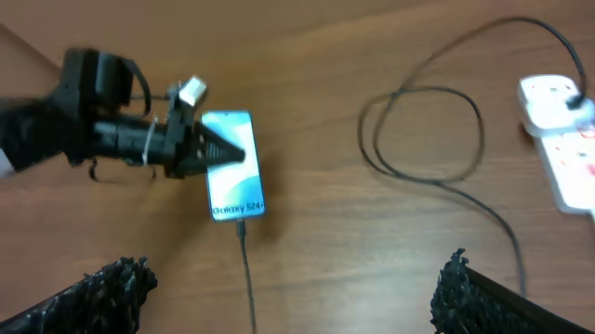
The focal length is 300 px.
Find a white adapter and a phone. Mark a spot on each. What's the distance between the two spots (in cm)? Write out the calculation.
White adapter: at (546, 91), depth ≈ 43.3 cm
Phone: at (236, 195), depth ≈ 41.3 cm
Offset in the image plane ≈ 46.8 cm
Depth offset = 43.3 − 41.3 = 2.0 cm
Distance = √(offset in the image plane² + depth offset²) = √(46.8² + 2.0²) = 46.8 cm
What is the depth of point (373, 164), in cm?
49.8
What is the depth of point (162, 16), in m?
0.720
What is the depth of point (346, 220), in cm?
47.2
